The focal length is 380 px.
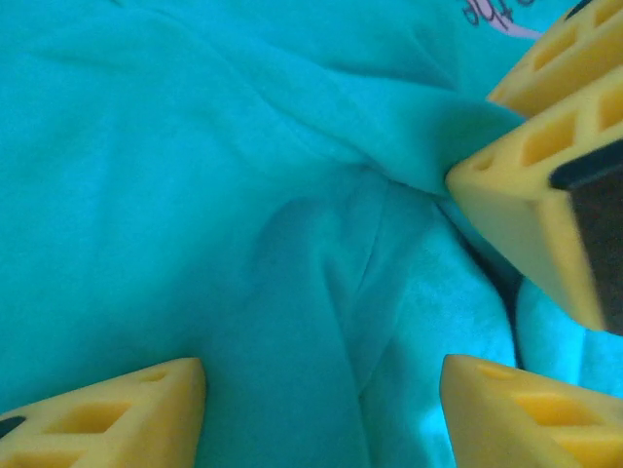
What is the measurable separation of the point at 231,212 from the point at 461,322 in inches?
2.82

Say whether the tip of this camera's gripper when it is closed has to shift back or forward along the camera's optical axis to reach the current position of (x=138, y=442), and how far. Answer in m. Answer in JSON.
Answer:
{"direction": "back", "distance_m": 0.031}

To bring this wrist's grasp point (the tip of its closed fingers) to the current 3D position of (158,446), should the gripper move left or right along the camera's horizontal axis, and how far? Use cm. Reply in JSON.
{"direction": "left", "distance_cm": 3.0}

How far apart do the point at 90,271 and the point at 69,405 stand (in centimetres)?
3.1

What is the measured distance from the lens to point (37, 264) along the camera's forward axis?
0.281ft

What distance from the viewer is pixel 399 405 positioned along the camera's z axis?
10.1cm

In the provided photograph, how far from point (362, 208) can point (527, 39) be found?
108 millimetres

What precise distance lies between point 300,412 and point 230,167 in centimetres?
6.5

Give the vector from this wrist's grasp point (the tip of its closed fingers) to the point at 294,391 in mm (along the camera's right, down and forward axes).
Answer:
(-7, 4, 2)

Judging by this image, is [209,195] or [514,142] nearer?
[514,142]

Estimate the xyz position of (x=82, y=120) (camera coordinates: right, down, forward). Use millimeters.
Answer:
(-57, -28, 92)

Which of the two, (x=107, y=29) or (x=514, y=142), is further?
(x=107, y=29)

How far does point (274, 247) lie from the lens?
0.102m

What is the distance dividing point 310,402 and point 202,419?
0.026m

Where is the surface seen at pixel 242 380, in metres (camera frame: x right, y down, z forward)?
(-0.018, 0.036, 0.094)

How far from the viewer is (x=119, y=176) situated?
0.093 m

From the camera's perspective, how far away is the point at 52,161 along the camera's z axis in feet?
0.292

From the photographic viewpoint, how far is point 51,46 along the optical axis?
91 mm

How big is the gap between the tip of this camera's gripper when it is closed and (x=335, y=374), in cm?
0.5

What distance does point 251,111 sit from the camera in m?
0.102

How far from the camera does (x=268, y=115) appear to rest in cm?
10.3

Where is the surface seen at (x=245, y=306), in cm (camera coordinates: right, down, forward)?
(-1.8, 1.8, 9.8)

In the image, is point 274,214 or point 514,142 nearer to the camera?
point 514,142

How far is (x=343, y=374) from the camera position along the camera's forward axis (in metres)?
0.097
